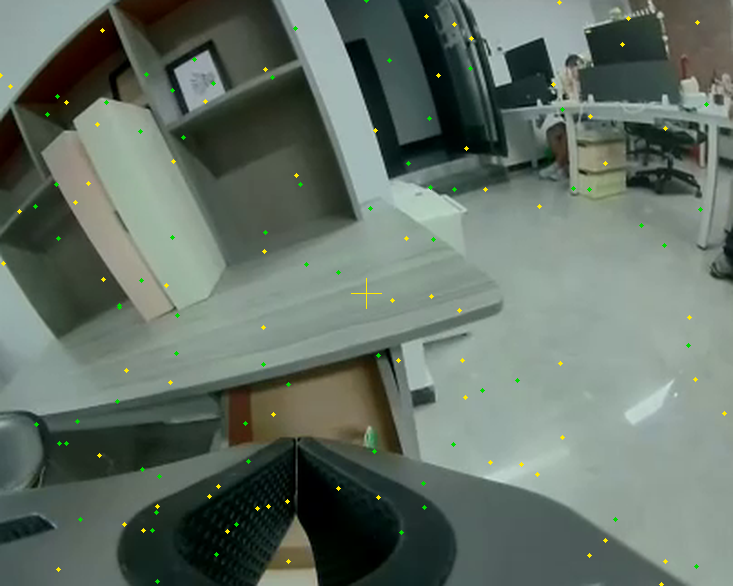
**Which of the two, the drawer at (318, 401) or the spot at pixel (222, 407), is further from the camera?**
the drawer at (318, 401)

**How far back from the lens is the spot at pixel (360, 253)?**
0.358 m

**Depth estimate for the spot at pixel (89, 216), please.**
0.275 m

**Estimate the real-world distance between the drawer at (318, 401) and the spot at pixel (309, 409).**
0.015 m

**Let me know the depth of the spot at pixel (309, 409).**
0.323 m

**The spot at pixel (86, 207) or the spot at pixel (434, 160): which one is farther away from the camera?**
the spot at pixel (434, 160)

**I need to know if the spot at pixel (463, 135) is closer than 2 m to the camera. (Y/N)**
N

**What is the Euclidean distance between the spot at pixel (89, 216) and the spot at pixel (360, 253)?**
0.412 m

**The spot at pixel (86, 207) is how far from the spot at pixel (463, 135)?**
3.503 m

